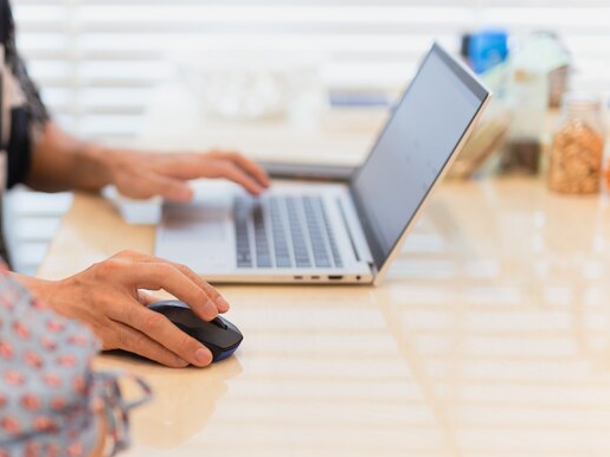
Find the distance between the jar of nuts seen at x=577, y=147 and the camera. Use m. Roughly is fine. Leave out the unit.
2.1

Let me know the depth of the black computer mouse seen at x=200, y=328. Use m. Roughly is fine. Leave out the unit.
1.6

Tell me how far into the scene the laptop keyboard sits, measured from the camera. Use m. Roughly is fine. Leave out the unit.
1.9

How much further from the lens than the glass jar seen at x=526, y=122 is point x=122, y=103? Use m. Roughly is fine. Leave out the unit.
0.7

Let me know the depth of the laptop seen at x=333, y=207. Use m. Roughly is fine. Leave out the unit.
2.0

